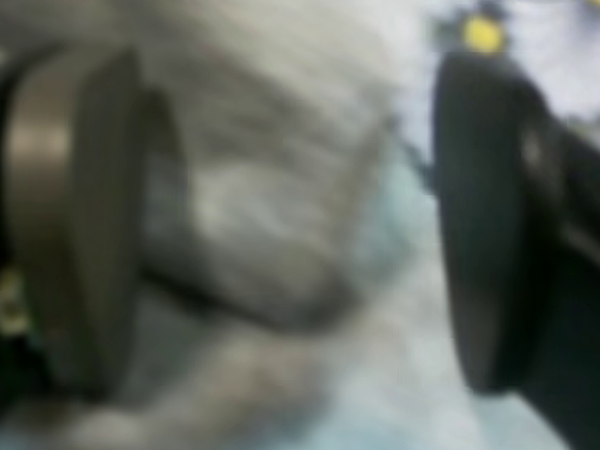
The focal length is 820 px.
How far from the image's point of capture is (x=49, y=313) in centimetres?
8.6

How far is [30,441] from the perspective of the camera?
10.8 centimetres

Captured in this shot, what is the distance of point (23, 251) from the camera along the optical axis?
3.20 inches

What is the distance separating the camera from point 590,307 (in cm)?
8.1

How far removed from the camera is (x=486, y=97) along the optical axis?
0.309ft

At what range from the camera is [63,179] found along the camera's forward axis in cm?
7.9

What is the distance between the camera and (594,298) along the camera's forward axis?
8.0cm

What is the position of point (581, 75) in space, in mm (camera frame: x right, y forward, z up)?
(54, 155, 29)

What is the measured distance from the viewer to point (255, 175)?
120mm

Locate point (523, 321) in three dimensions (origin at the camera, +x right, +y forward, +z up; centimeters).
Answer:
(2.4, 9.1, -1.0)

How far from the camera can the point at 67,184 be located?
80 millimetres
